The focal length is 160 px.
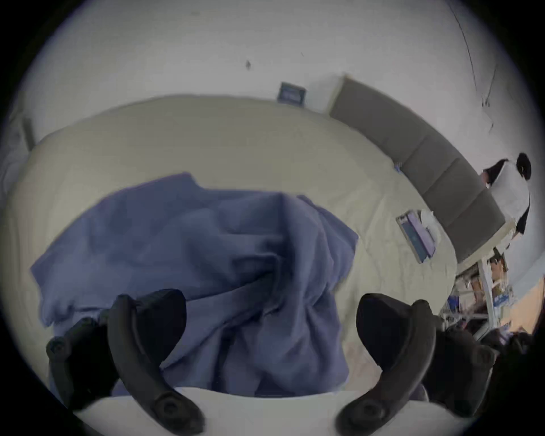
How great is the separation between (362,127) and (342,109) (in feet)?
0.694

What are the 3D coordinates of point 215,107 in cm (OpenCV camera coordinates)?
(-21.5, -42.1, 49.0)

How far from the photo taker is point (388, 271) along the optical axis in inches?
9.89

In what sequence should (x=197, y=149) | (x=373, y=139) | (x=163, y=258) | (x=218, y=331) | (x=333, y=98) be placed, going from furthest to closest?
(x=333, y=98) > (x=373, y=139) > (x=197, y=149) > (x=163, y=258) > (x=218, y=331)

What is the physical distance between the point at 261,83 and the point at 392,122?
721 mm

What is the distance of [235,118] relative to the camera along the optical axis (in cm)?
44.7

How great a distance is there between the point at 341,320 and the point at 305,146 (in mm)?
428

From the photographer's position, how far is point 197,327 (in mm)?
113

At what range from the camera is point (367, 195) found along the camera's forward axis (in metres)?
0.371

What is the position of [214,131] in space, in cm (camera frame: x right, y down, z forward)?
(-15.0, -22.5, 35.7)

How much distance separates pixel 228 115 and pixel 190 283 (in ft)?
1.712

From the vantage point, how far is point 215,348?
0.108 m

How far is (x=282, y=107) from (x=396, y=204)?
677 mm

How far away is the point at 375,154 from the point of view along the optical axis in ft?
1.881

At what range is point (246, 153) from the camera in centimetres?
32.6

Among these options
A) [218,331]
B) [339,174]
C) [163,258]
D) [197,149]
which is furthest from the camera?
[339,174]

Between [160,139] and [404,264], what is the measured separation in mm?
631

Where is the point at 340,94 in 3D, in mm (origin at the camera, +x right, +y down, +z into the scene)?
(433, -791, 766)

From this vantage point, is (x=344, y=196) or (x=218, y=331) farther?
(x=344, y=196)

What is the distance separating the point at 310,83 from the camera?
76.4 centimetres

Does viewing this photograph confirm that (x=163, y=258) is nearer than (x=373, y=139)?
Yes

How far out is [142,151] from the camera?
247 millimetres
